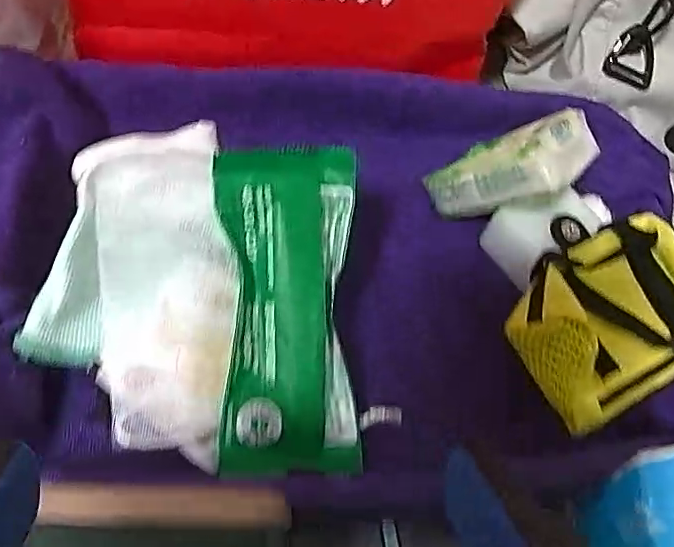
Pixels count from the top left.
[INFO] distance from camera to pixel (158,69): 28.7 cm
[INFO] pixel (512,377) or pixel (634,445) in front: pixel (634,445)
[INFO] pixel (506,389) camera depth: 26.5 cm
[INFO] pixel (507,488) depth estimate: 9.6 cm
[INFO] distance from pixel (634,445) to pixel (158,69): 28.2 cm
[INFO] distance camera to pixel (116,145): 22.1 cm
